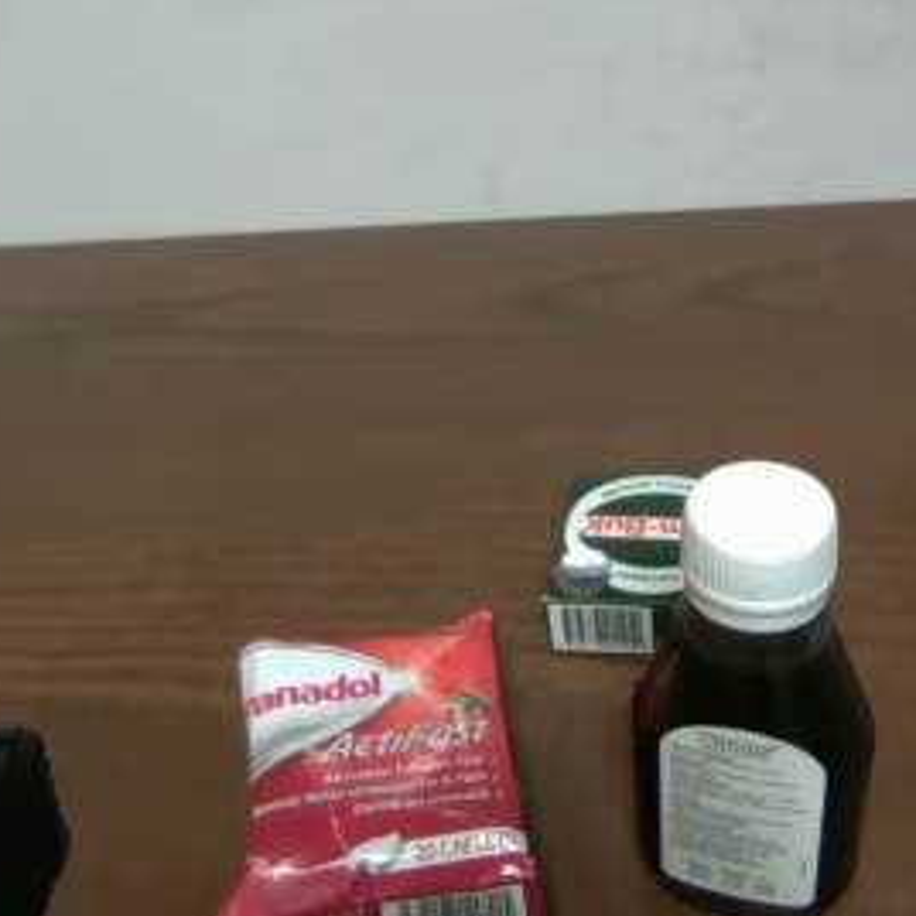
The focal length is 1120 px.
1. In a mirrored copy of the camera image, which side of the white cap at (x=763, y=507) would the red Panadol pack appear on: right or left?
right
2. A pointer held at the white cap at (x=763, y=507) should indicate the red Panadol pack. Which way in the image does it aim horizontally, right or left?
left
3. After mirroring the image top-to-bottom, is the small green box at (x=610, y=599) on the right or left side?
right
